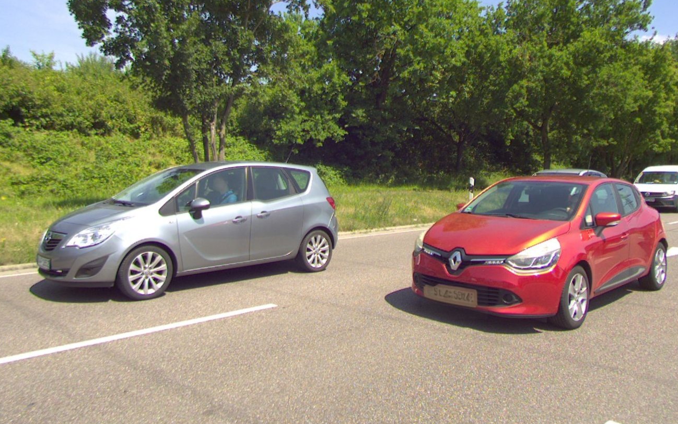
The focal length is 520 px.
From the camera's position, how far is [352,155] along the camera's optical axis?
1136 inches

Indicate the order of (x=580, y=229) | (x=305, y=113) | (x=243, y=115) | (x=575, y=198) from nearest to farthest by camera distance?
(x=580, y=229)
(x=575, y=198)
(x=305, y=113)
(x=243, y=115)

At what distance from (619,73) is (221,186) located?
2034 centimetres

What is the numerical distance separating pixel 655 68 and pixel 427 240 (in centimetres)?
3202

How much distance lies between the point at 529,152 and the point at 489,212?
40821 millimetres

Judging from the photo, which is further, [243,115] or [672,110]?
[672,110]

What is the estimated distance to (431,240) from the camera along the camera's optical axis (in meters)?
5.65

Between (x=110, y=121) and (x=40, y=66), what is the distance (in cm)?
500

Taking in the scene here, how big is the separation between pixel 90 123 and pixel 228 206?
16751mm

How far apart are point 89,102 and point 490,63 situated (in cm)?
1804

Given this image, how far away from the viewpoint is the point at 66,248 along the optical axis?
221 inches

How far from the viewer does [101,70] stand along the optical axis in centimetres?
2423

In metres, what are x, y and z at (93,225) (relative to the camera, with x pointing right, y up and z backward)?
(-2.77, -0.15, -5.71)

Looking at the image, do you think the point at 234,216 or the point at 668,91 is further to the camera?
the point at 668,91

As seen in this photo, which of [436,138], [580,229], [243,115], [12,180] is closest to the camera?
[580,229]

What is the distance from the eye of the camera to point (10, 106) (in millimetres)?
18874

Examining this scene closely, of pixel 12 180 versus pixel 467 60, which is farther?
pixel 467 60

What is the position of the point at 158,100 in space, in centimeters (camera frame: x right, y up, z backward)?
(-426, 250, -1180)

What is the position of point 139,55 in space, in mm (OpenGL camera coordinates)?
(-4432, 3339, -11030)

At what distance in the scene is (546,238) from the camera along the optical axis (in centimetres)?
515

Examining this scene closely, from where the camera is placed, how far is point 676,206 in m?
20.4

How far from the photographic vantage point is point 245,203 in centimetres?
678

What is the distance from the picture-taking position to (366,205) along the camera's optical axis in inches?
546
